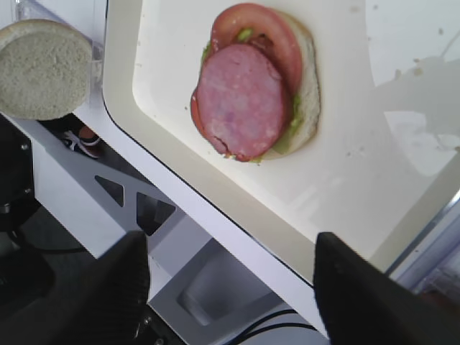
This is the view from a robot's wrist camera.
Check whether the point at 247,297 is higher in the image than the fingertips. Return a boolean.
false
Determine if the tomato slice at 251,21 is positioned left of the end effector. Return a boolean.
false
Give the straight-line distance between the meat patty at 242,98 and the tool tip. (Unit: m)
around 0.10 metres
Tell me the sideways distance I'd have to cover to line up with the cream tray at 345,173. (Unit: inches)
3 inches right
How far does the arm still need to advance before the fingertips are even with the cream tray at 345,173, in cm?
around 9 centimetres
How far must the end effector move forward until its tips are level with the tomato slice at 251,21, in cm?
around 10 centimetres
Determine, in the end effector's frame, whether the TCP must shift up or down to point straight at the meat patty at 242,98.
up
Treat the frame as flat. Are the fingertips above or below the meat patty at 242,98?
below
